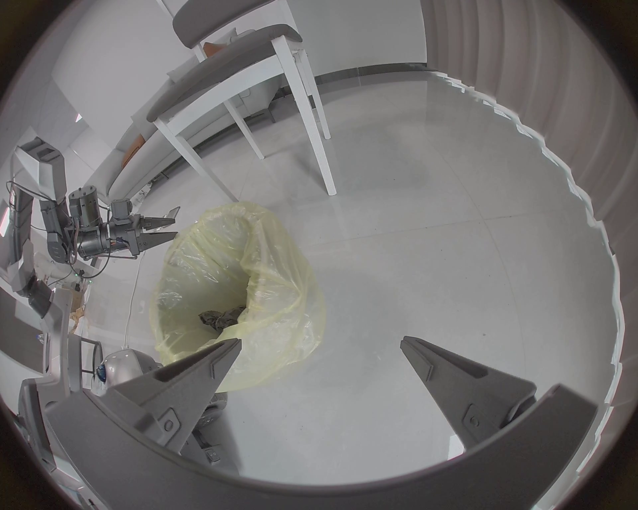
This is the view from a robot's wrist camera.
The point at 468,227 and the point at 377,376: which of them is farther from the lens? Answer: the point at 468,227
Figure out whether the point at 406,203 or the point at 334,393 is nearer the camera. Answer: the point at 334,393
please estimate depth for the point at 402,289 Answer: 0.343 m
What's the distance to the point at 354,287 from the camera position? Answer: 0.377 m
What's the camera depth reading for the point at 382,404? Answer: 0.256 m
